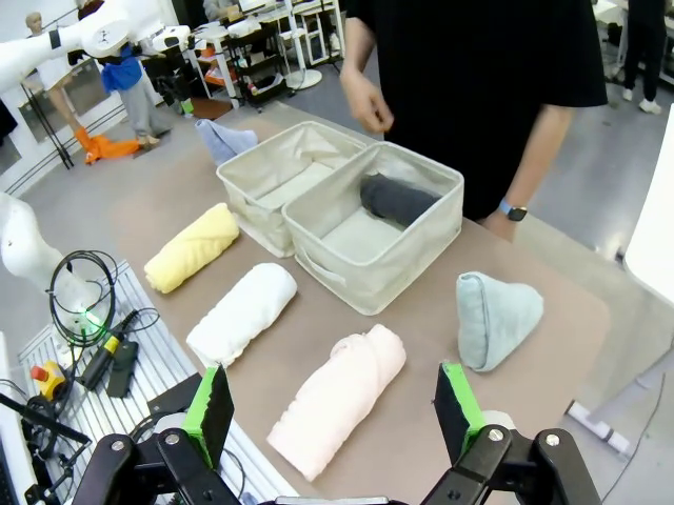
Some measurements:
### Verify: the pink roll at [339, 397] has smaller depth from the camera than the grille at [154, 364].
yes

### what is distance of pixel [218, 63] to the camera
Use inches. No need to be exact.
It's 114 in away.

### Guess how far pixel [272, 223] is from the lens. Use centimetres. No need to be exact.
Approximately 72 cm.

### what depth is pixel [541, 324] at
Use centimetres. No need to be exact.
I'd say 59 cm.

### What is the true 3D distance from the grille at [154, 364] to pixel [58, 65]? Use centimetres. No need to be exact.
Around 339 cm.

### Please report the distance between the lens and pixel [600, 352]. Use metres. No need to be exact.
The camera is 1.39 m from pixel [600, 352].

